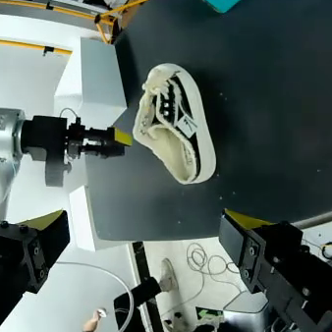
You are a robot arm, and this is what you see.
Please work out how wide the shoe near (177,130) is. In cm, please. 14.0 cm
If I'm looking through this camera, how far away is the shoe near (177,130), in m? 0.336 m
